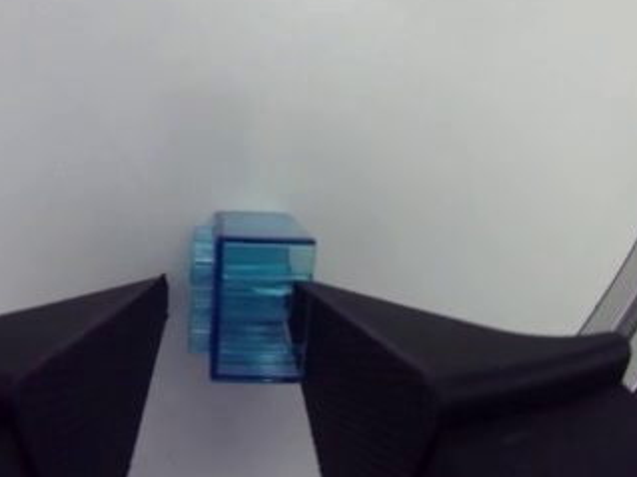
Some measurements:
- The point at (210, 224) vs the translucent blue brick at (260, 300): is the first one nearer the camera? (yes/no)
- No
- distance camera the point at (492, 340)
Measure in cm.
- Approximately 6.1 centimetres
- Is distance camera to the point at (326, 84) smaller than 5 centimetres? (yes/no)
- No
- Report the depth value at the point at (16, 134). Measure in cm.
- Approximately 9.6 centimetres
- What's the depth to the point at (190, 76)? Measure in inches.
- Approximately 4.1 inches
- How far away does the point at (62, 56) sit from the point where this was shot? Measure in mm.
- Approximately 95 millimetres
